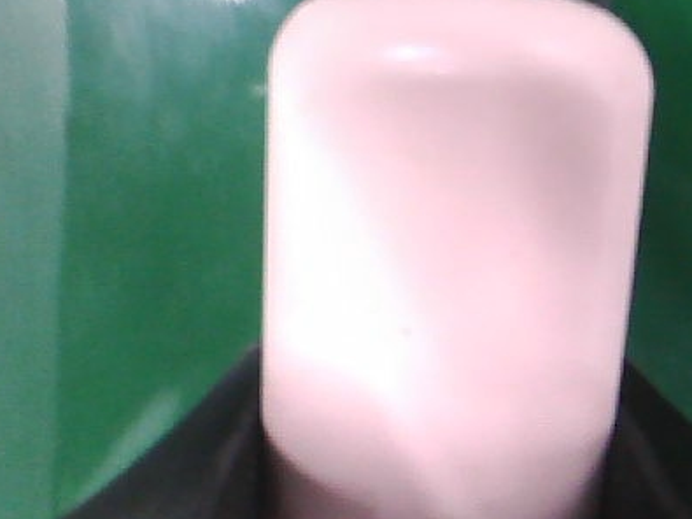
Looking at the point at [11, 93] and the point at [361, 391], the camera sits closer to the point at [361, 391].
The point at [331, 411] appears at a camera distance of 4.0 inches.
Measured from the camera, the point at [44, 384] is 8.5 inches away.
The camera is separated from the point at [279, 151] by 4.1 inches.
Straight-line distance, the point at [671, 470] to the point at [11, 93]: 6.2 inches.
The z-distance from the camera to the point at [671, 470] is 3.5 inches.
The distance between the lens and the point at [421, 446] is 3.8 inches.
